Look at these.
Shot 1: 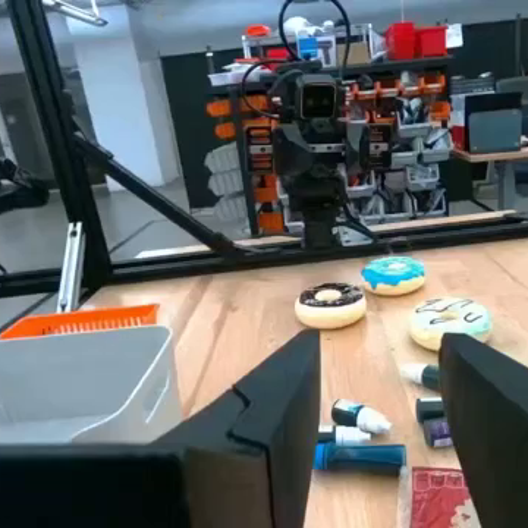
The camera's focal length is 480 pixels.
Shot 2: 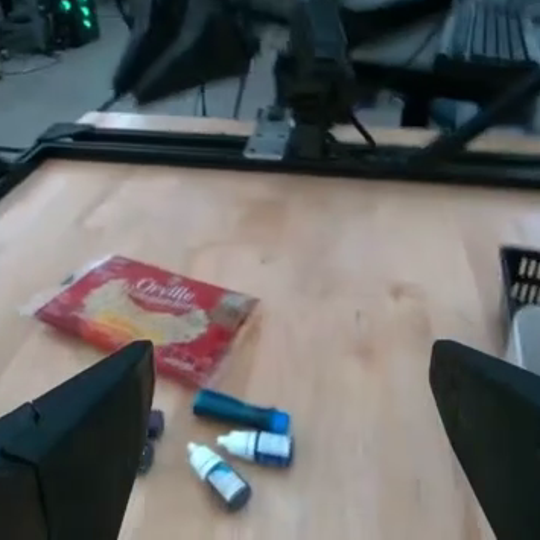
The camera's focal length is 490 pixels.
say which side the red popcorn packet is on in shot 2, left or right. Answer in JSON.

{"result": "left"}

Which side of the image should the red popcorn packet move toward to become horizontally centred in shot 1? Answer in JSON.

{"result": "left"}

